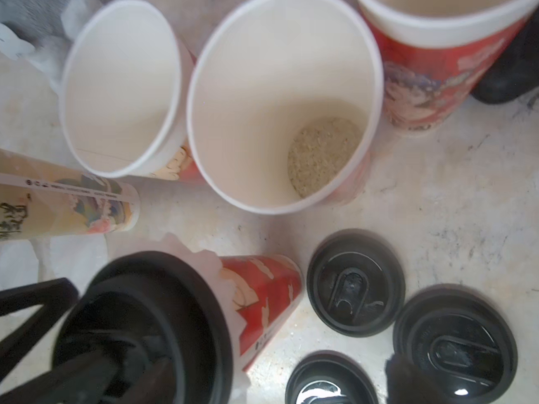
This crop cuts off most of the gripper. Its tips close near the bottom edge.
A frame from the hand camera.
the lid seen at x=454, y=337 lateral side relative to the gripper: right
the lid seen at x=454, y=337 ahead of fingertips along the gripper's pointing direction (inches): 4
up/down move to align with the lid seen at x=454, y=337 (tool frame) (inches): down by 3
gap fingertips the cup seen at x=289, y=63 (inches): 6
